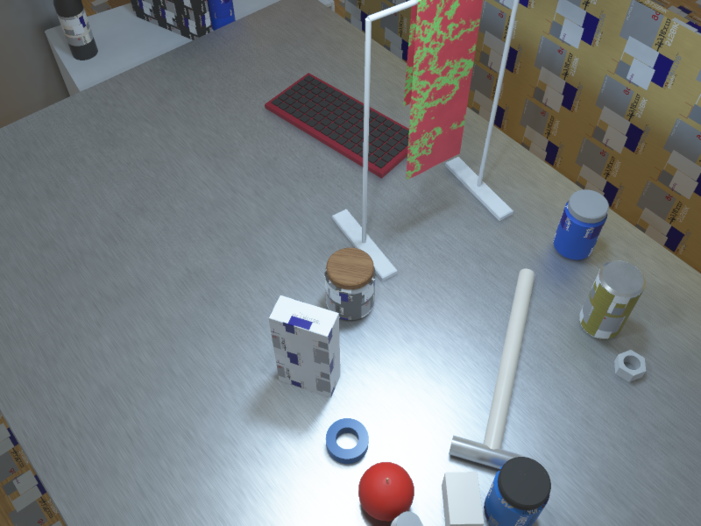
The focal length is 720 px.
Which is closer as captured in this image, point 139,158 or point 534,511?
point 534,511

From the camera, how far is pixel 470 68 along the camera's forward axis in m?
1.03

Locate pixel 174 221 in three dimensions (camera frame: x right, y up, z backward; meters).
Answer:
(-0.309, 0.073, -1.258)

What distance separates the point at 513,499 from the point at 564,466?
17.4cm

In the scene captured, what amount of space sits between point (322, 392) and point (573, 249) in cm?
47.8

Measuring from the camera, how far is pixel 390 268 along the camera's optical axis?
1.18 m

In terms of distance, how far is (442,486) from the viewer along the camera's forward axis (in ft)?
3.14

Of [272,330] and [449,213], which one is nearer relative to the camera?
[272,330]

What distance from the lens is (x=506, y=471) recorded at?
868mm

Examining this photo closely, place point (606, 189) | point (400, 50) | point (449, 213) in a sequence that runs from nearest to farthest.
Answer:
point (449, 213), point (606, 189), point (400, 50)

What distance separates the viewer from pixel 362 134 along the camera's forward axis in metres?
1.37

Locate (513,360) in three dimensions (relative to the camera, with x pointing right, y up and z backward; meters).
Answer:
(0.242, -0.145, -1.061)

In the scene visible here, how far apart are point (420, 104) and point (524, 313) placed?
0.36m

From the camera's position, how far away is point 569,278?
3.878ft

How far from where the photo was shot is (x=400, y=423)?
1.03 metres

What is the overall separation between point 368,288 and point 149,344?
351 millimetres

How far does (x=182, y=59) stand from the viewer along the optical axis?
5.032 ft
